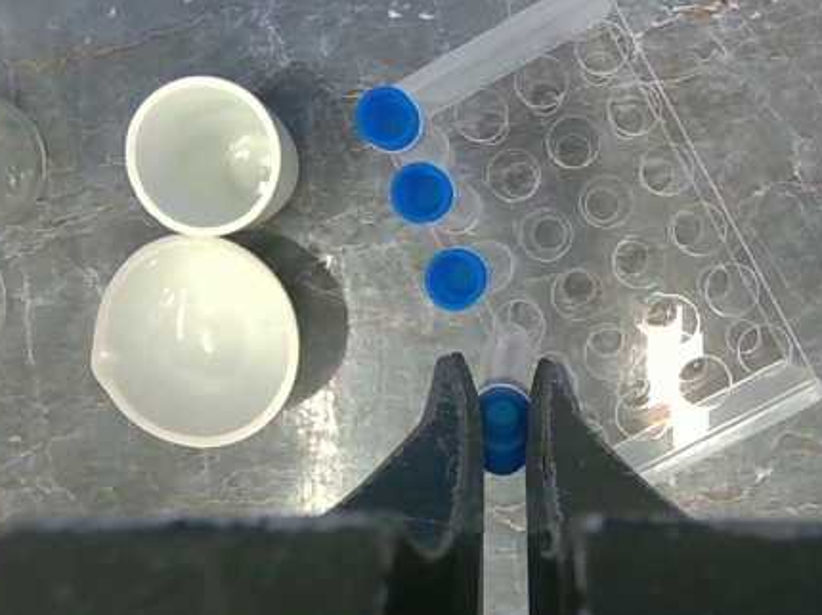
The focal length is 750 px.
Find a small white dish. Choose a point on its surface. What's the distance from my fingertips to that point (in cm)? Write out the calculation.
Where the fingertips would meet: at (512, 379), depth ≈ 14.9 cm
Small white dish: at (195, 339), depth ≈ 23.4 cm
Ahead = object depth − fingertip depth = 23.4 − 14.9 = 8.5 cm
Right of the fingertips ≈ -10.0 cm
Down from the fingertips ≈ -0.1 cm
Distance = √(ahead² + right² + down²) = √(8.5² + (-10.0)² + (-0.1)²) = 13.1 cm
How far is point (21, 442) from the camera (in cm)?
25.5
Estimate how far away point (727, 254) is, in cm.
23.7
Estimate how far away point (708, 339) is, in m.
0.239
